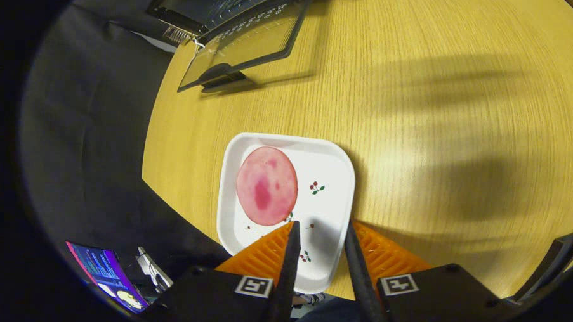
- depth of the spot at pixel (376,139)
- ~0.15 m.
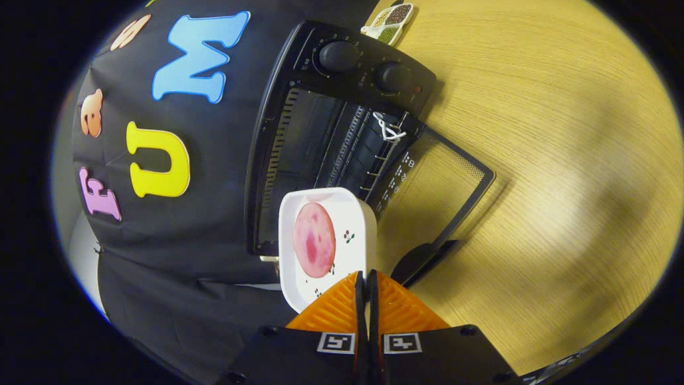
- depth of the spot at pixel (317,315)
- ~0.09 m.
